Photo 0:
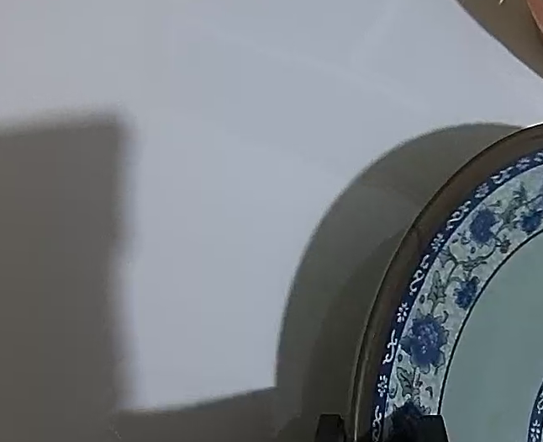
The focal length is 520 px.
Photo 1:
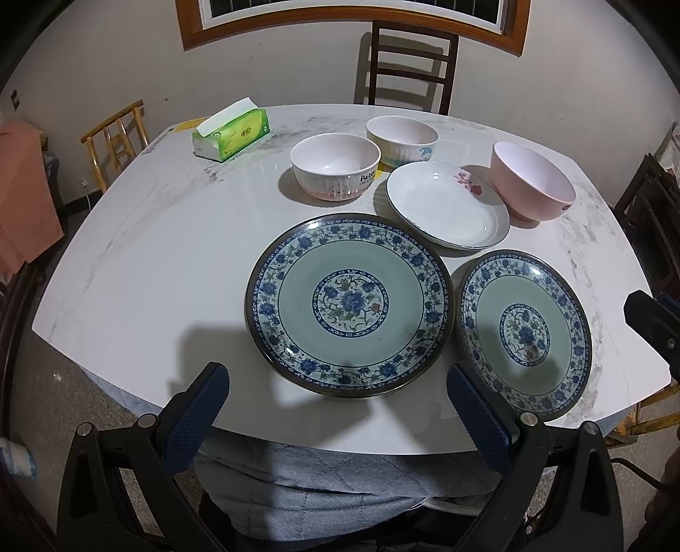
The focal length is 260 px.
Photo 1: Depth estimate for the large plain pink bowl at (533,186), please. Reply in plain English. It's roughly 24.3 centimeters from the lens.
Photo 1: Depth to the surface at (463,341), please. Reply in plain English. I'd say 21.0 centimeters.
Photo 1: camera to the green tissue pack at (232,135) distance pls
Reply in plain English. Maybe 38.7 centimeters.
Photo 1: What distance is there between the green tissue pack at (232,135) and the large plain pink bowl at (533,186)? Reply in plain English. It comes to 48.5 centimeters.
